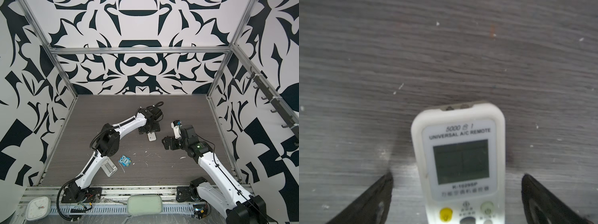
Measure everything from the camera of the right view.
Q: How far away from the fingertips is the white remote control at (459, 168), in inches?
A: ~1.0 inches.
